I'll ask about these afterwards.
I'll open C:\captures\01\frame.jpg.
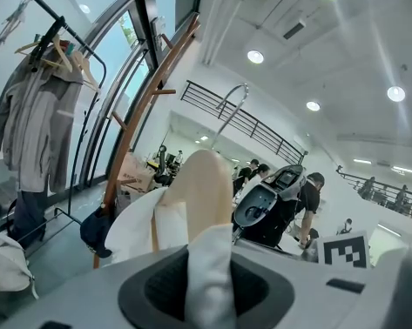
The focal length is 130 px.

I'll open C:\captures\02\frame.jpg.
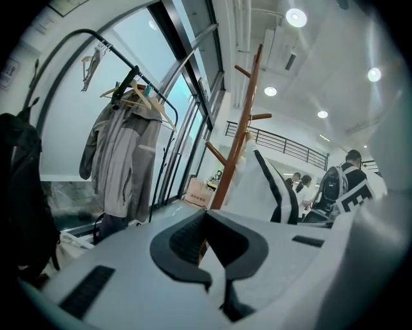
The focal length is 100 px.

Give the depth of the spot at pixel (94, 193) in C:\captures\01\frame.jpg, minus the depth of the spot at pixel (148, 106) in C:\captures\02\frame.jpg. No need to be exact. 126 cm
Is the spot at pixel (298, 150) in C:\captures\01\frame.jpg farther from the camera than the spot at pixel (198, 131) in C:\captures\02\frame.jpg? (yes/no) Yes
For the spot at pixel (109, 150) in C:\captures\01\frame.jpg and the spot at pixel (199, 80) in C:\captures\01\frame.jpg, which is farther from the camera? The spot at pixel (199, 80) in C:\captures\01\frame.jpg
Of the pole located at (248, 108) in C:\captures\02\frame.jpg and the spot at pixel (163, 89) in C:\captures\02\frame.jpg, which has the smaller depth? The pole located at (248, 108) in C:\captures\02\frame.jpg
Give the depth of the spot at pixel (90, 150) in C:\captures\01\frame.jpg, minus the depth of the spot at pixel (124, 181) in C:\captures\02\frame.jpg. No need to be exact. 96 cm
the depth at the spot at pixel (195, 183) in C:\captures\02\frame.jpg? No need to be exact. 253 cm
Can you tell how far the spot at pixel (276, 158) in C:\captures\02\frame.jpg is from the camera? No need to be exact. 402 cm
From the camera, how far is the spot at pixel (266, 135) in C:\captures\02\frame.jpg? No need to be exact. 423 cm
